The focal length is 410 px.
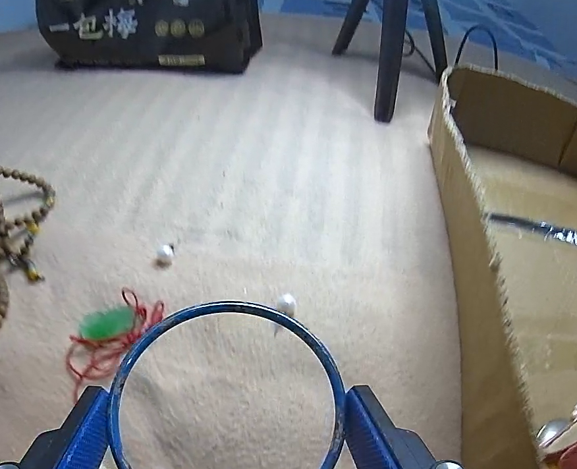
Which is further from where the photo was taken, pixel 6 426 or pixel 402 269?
pixel 402 269

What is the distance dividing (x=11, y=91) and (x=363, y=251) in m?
0.40

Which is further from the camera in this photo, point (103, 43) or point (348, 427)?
point (103, 43)

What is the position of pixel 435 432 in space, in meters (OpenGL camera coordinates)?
(0.067, -0.083, -0.154)

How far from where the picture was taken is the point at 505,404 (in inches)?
4.58

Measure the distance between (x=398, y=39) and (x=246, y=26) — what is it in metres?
0.14

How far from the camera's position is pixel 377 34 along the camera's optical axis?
452 millimetres

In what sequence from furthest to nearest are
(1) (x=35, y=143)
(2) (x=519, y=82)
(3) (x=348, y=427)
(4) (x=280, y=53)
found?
(4) (x=280, y=53)
(1) (x=35, y=143)
(2) (x=519, y=82)
(3) (x=348, y=427)

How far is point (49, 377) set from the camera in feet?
0.52

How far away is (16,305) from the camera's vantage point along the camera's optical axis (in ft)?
0.60

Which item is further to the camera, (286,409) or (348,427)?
(286,409)

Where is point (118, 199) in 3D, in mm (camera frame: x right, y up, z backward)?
(-105, 24, -238)

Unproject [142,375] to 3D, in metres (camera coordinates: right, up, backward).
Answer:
(-0.064, -0.062, -0.164)

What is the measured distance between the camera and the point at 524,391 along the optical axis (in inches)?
4.09

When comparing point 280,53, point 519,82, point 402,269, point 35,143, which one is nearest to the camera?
point 402,269

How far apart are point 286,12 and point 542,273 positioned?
17.32 inches

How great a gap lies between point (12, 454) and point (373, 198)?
9.51 inches

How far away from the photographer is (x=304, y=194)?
0.25 meters

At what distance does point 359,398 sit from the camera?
0.10 metres

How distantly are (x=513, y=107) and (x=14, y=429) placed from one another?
37.0 centimetres

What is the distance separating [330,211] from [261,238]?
4.6 cm

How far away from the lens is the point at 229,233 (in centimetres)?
22.2

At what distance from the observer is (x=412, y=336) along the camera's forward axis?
0.607ft
